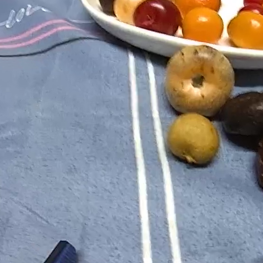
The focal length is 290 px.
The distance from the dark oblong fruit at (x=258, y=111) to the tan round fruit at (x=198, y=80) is 4cm.
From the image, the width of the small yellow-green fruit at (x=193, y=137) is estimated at 3cm.
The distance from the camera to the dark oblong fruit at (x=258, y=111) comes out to 15cm.
